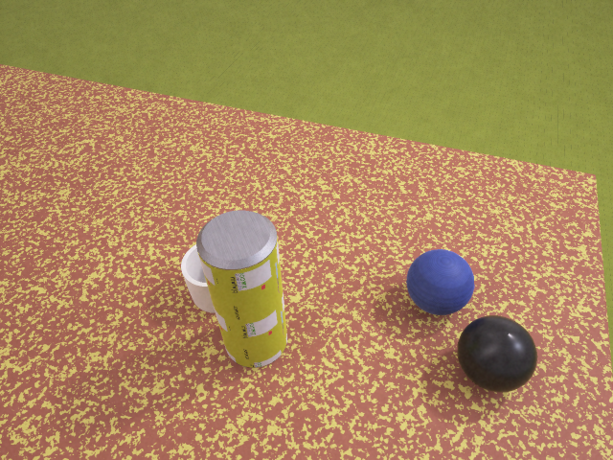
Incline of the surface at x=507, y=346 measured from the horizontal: 21 deg
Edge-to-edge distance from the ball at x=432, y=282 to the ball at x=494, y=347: 0.7 inches
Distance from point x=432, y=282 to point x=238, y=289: 6.5 inches
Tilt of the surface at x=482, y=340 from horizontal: 37 deg
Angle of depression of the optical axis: 46 deg
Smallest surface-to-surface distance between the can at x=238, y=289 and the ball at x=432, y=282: 4.3 inches
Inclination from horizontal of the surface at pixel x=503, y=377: 67 deg
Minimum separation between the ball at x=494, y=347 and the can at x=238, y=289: 5.3 inches
